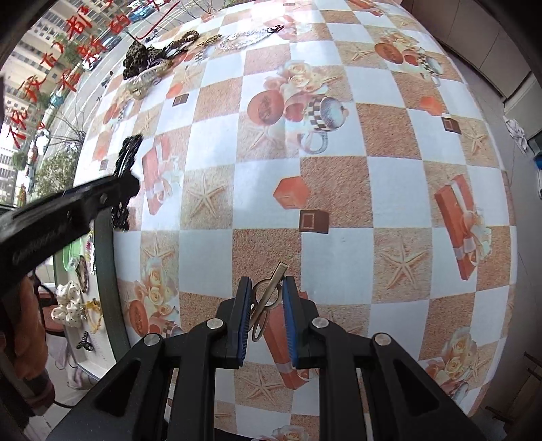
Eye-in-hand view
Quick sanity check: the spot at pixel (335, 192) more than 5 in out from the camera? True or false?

True

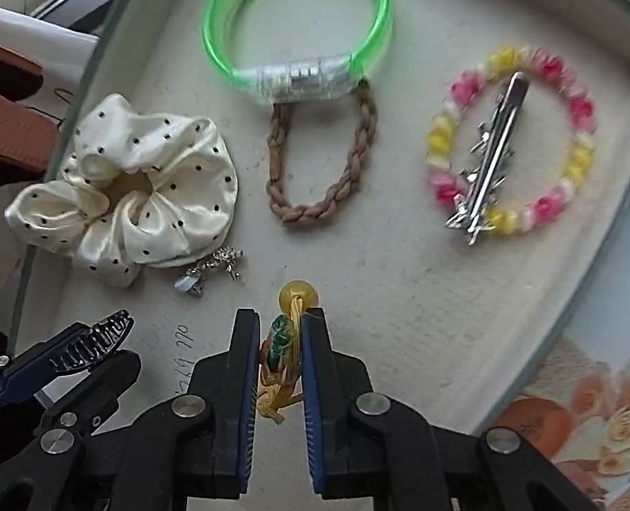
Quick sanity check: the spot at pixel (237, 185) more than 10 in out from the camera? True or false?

False

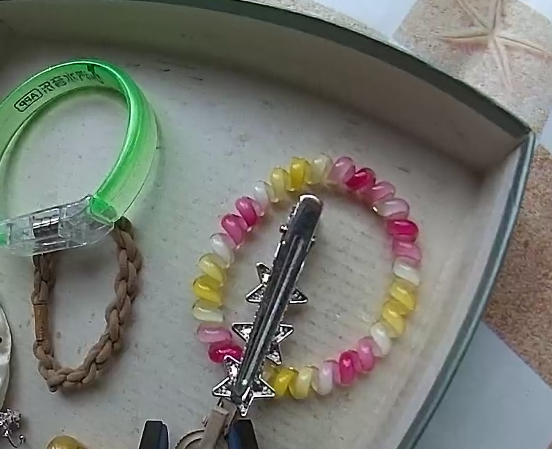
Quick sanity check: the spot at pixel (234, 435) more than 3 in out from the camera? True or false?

True

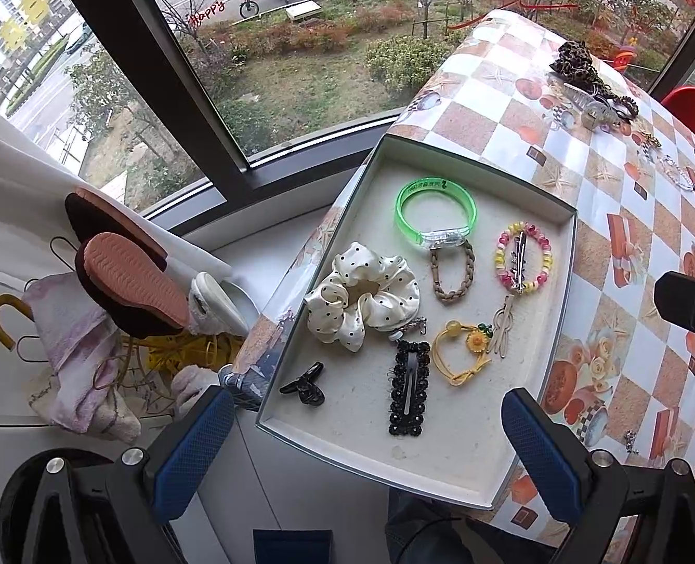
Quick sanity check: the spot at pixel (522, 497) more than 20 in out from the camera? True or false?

False

